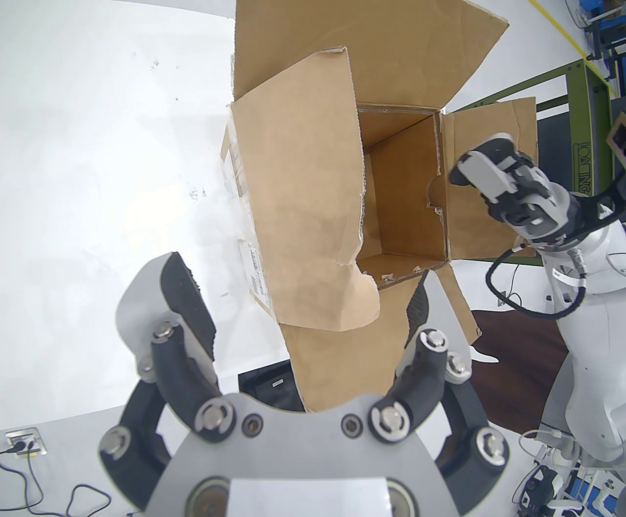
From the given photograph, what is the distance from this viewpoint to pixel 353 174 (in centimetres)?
17.6

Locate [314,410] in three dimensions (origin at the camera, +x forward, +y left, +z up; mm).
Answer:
(241, -11, -157)

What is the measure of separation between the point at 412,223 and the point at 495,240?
0.13 metres

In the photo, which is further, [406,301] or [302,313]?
[406,301]

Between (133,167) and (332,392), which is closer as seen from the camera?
(332,392)

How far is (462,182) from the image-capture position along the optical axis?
8.97 inches

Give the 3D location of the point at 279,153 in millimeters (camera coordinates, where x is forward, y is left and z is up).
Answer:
(205, 22, 94)

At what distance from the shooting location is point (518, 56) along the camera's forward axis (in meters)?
1.91

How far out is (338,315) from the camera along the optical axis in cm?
21.4

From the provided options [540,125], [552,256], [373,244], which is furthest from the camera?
[540,125]

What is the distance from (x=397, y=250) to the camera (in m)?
0.46

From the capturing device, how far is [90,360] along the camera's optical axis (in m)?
0.32

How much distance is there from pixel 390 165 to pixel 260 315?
36.6 cm

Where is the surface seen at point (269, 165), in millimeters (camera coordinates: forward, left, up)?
(214, 32, 88)

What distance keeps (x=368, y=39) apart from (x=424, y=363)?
0.918 feet

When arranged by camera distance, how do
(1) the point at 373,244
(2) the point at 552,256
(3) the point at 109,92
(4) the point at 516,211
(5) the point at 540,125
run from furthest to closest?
(5) the point at 540,125 > (1) the point at 373,244 > (3) the point at 109,92 > (2) the point at 552,256 > (4) the point at 516,211

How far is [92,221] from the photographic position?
1.007 ft

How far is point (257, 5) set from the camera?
0.530 ft

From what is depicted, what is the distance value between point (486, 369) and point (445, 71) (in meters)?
0.86

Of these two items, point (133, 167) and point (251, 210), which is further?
point (133, 167)

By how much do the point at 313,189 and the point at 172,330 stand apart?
0.509ft

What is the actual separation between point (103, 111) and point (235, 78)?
0.777 ft

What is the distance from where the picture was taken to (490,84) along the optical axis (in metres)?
1.70
